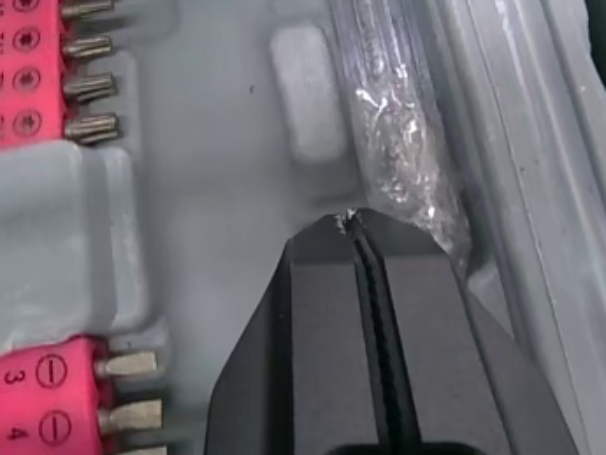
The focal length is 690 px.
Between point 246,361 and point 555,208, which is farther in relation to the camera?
point 555,208

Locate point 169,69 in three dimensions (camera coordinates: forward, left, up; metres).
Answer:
(0.121, 0.024, 0.028)

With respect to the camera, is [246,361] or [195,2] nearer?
[246,361]

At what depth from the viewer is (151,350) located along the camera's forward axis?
0.106m

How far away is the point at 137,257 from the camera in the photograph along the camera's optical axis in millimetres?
106

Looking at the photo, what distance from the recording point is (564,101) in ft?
0.335

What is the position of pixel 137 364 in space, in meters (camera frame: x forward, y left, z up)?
(0.102, 0.024, -0.020)

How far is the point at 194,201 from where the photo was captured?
0.376ft

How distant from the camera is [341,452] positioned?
0.194 ft

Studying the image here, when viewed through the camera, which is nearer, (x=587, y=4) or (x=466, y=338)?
(x=466, y=338)

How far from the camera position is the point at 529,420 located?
2.49 inches

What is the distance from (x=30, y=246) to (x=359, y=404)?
6.4cm

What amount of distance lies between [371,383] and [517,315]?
39 millimetres

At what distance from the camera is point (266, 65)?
0.394 feet

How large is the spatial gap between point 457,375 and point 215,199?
0.060 meters

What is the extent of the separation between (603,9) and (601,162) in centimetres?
2.7

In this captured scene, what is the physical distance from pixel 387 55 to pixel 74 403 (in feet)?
0.235

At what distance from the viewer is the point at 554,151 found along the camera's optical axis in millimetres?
99

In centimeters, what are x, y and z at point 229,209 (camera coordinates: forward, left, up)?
(11.4, 1.2, 0.3)

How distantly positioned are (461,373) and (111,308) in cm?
5.8

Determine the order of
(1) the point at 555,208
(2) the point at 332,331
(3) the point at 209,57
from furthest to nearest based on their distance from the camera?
1. (3) the point at 209,57
2. (1) the point at 555,208
3. (2) the point at 332,331

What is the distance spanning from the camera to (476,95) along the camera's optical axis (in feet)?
0.333

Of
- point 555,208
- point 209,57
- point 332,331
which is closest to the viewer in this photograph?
point 332,331
